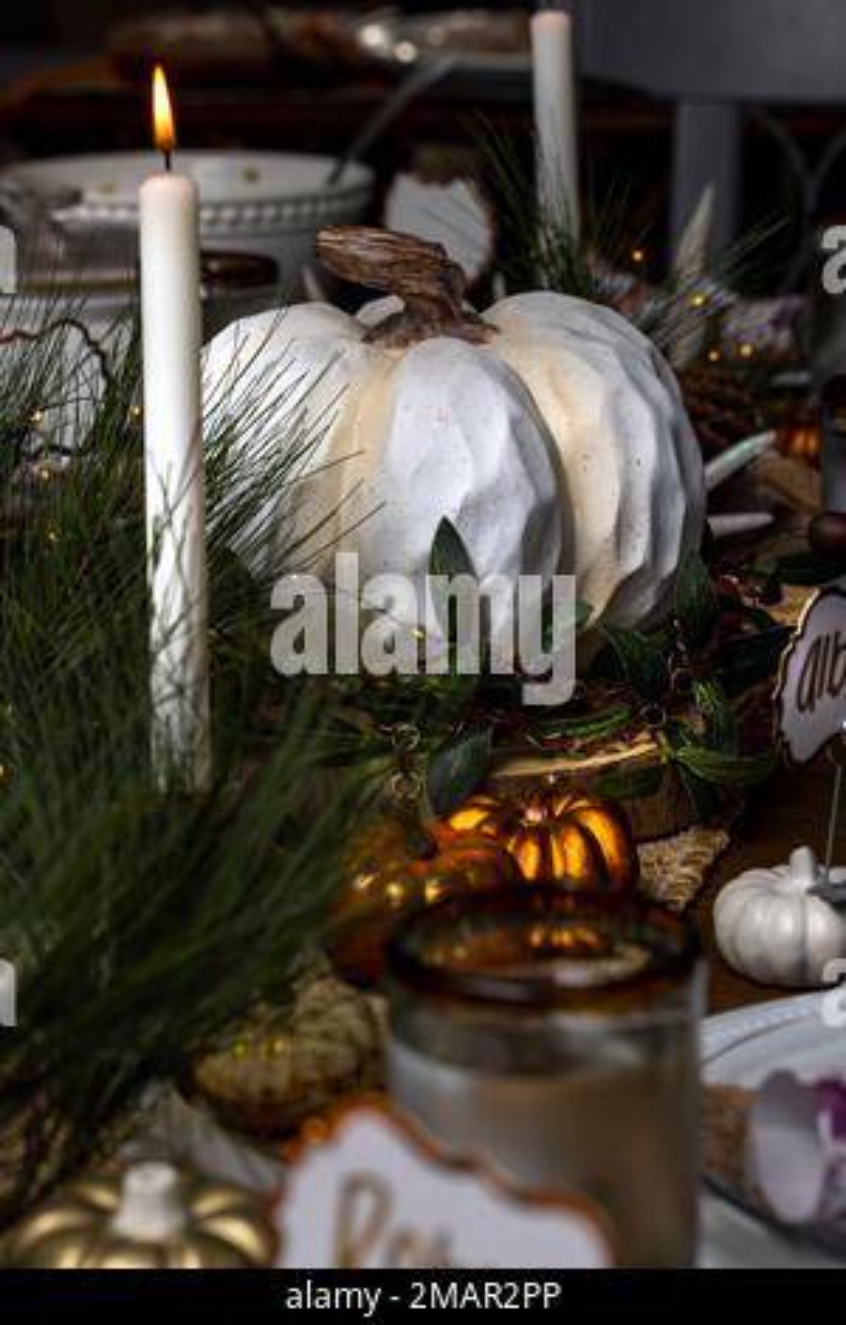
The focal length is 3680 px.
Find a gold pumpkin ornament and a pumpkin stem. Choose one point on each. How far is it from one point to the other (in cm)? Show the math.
Gold pumpkin ornament: at (556, 835), depth ≈ 133.4 cm
Pumpkin stem: at (404, 280), depth ≈ 144.8 cm
Difference in the image plane ≈ 22.0 cm
Depth difference = 144.8 - 133.4 = 11.4 cm
Distance = √(difference in the image plane² + depth difference²) = √(22.0² + 11.4²) = 24.8 cm
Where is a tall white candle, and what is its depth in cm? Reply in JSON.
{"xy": [173, 466], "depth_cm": 125.4}
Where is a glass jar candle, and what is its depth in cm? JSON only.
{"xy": [559, 1050], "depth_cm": 103.7}
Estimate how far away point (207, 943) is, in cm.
110.5
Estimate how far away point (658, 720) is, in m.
1.444
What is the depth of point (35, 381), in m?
1.558
